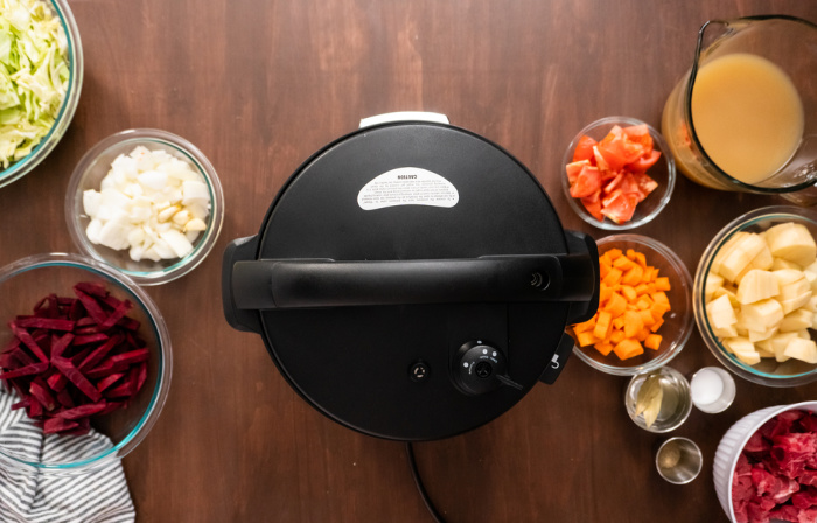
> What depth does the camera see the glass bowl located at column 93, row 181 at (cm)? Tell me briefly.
Depth: 86.0 centimetres.
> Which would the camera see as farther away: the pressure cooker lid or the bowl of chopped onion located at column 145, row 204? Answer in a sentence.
I think the bowl of chopped onion.
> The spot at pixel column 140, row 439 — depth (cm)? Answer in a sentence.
The spot at pixel column 140, row 439 sits about 85.3 centimetres away.
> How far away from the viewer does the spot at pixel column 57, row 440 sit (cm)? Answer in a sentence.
The camera is 84.6 centimetres from the spot at pixel column 57, row 440.
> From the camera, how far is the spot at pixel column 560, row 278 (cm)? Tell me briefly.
Depth: 67.2 centimetres.
